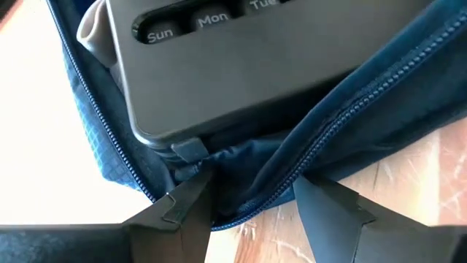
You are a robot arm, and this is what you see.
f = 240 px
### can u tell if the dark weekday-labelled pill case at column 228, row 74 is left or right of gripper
I'd say left.

